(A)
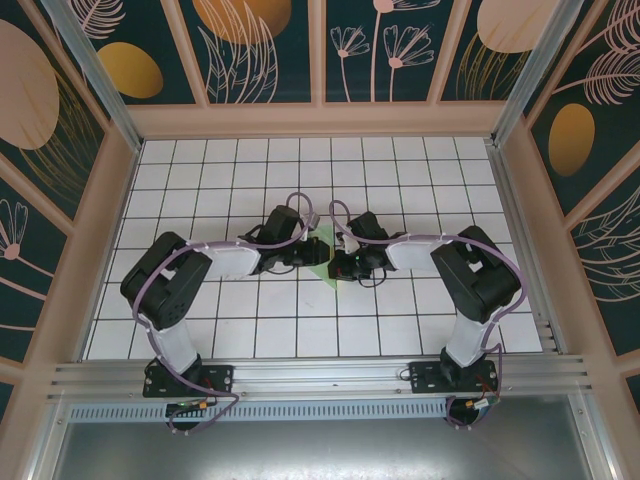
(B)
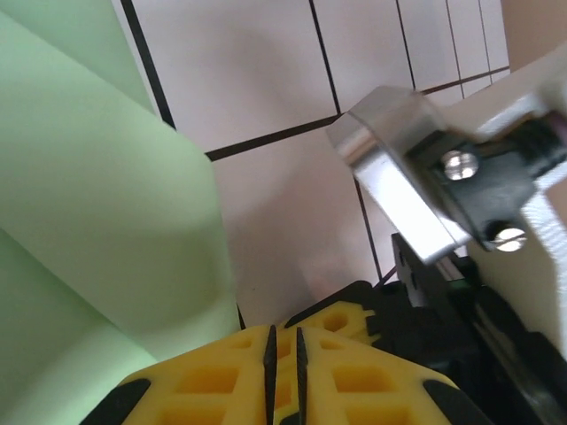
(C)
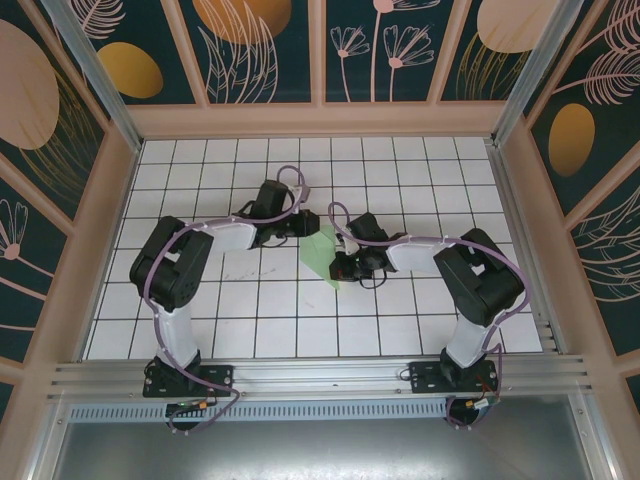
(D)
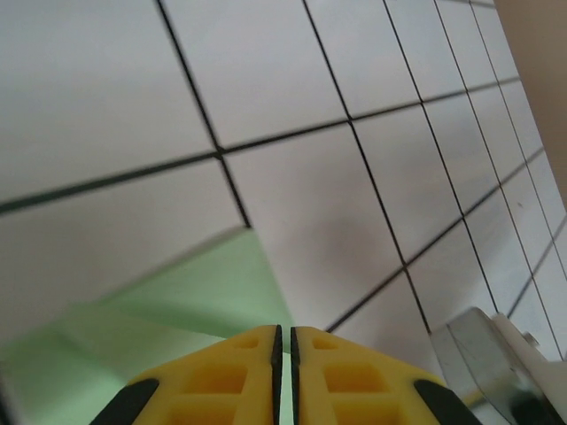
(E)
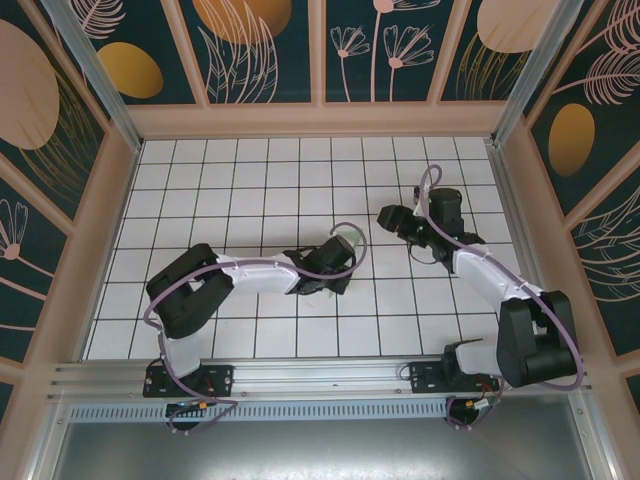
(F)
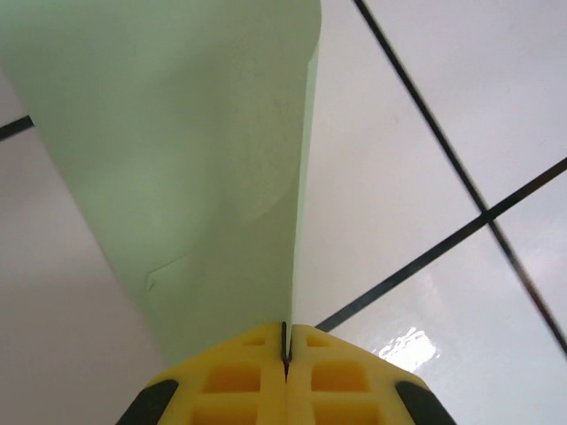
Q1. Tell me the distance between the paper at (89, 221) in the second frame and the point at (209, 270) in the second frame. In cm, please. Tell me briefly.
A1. I'd say 5 centimeters.

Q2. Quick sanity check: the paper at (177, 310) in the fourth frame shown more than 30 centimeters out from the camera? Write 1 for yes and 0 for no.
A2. 0

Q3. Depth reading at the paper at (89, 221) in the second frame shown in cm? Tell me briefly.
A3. Its depth is about 10 centimeters.

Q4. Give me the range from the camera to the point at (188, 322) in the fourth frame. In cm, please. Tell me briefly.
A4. It's 13 centimeters away.

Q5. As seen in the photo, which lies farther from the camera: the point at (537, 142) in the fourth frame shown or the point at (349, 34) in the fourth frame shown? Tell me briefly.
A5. The point at (537, 142) in the fourth frame shown, by depth.

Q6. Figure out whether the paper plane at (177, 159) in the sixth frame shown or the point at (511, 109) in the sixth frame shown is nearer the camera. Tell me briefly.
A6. Going with the paper plane at (177, 159) in the sixth frame shown.

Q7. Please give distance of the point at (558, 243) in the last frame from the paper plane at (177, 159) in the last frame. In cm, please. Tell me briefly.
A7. Straight line: 14 centimeters.

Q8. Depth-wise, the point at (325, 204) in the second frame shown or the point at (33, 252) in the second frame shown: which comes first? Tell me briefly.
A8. Looks like the point at (33, 252) in the second frame shown.

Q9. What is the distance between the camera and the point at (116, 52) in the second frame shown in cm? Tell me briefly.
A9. That's 11 centimeters.

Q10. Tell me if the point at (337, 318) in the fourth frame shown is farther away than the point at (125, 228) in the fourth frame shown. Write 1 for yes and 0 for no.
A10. 1

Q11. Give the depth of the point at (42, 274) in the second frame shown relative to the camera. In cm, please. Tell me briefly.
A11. It's about 9 centimeters away.

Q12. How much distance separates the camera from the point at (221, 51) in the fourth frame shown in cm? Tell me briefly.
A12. It's 17 centimeters away.

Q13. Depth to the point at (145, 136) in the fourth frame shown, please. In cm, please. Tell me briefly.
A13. Depth: 14 centimeters.

